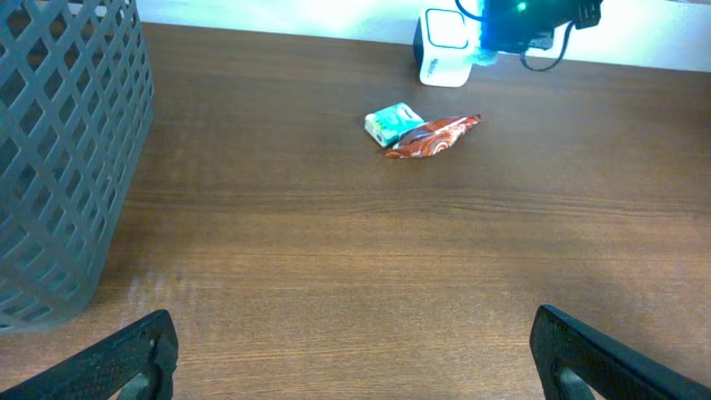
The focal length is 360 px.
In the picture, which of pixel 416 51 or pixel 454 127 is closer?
pixel 454 127

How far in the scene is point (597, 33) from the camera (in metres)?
0.746

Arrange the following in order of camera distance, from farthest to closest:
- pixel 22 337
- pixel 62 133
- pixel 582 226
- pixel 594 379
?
pixel 582 226, pixel 22 337, pixel 62 133, pixel 594 379

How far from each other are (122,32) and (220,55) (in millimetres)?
271

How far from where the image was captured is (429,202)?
484mm

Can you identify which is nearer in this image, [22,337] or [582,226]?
[22,337]

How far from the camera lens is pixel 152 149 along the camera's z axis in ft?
1.556

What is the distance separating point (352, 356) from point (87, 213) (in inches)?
10.71

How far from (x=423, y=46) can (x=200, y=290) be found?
0.514 meters

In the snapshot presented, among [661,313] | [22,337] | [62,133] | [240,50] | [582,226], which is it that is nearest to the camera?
[62,133]

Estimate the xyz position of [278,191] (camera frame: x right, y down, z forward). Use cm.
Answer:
(-10.0, -1.1, 45.9)

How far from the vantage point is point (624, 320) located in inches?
16.35

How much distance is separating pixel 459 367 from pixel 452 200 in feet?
0.707

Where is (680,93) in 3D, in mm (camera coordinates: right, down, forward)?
(690, -228, 760)

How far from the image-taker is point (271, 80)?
597 mm

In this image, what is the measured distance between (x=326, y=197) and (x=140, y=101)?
248mm

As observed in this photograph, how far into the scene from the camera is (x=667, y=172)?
0.591 meters

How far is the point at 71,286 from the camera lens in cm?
30.5

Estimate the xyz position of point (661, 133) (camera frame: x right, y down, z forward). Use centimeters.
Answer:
(56.5, -12.4, 66.0)

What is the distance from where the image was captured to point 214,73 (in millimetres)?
589

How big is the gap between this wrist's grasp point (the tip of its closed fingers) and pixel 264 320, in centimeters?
29.3

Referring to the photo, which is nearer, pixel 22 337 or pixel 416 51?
pixel 22 337

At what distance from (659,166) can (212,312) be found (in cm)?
71.8

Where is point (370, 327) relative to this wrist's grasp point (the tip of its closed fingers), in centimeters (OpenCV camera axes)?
(1.5, 9.7, 27.6)

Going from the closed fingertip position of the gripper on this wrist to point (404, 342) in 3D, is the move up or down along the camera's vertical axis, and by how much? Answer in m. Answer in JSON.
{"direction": "down", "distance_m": 0.111}

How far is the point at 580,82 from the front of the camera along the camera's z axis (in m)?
0.733

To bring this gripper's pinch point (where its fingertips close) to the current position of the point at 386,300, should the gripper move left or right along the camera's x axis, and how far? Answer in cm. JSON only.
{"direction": "right", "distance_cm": 3.3}
